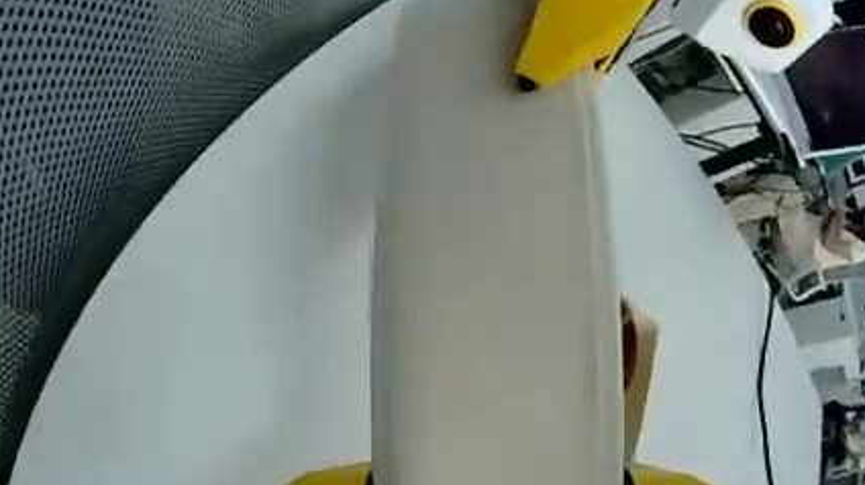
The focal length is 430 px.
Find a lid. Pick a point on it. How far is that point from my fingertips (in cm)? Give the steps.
Where the fingertips would meet: pixel (525, 456), depth ≈ 12.8 cm
Lid: pixel (490, 373), depth ≈ 9.5 cm
Forward = object depth - fingertip depth = 9.5 - 12.8 = -3.3 cm
Right of the fingertips ≈ -1.1 cm
Down from the fingertips ≈ -3.4 cm
Straight-line distance = √(forward² + right² + down²) = √((-3.3)² + (-1.1)² + (-3.4)²) = 4.9 cm
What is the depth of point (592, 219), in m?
0.10
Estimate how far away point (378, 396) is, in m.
0.10
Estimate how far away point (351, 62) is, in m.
0.20
